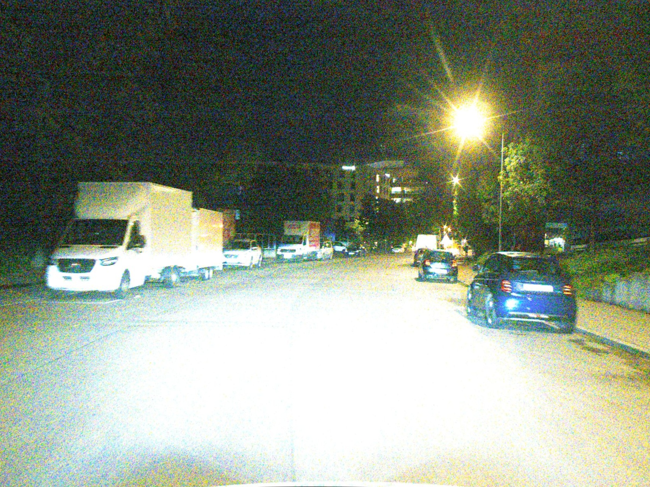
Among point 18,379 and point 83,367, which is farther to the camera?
point 83,367

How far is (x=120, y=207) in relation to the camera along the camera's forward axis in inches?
720

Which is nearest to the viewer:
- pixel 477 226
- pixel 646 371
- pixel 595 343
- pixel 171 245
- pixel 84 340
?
pixel 646 371

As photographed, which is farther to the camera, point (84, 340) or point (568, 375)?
point (84, 340)

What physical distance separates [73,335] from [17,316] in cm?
361

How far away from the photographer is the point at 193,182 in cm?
3508

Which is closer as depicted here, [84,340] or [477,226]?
[84,340]

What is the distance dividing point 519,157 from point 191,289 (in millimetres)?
21589

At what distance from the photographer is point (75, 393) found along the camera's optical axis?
6.49 meters

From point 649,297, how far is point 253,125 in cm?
2535

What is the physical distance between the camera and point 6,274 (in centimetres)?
2294

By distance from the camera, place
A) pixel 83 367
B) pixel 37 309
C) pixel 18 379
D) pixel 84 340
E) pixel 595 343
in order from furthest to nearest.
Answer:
pixel 37 309, pixel 595 343, pixel 84 340, pixel 83 367, pixel 18 379

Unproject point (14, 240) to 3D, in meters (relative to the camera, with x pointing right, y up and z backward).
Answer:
(-11.01, 0.12, -23.03)

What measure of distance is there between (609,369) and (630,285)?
9.02 m

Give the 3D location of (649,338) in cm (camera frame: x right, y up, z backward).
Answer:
(567, -159, -1162)

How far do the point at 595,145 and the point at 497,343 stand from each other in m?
16.6

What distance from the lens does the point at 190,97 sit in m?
31.2

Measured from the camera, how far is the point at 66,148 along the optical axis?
70.9ft

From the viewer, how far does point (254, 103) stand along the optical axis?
122 feet

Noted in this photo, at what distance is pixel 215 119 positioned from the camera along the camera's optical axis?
125 ft

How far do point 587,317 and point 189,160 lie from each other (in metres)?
22.9

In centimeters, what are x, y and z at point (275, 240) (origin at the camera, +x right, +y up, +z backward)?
(-443, 29, -5873)

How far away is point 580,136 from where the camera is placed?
83.1ft
